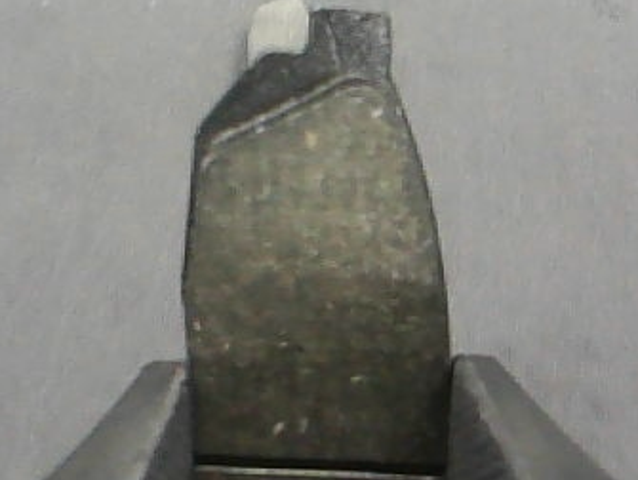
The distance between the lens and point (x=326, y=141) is 133 mm.
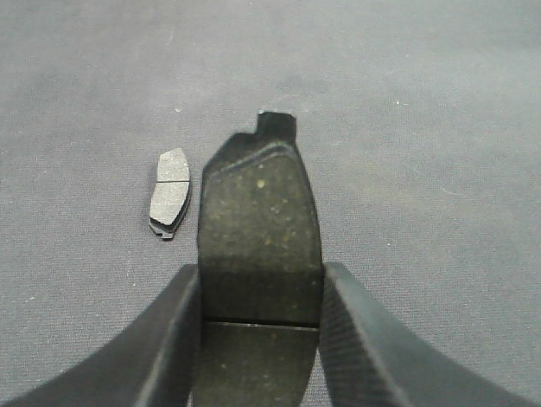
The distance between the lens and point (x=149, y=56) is 591 mm.
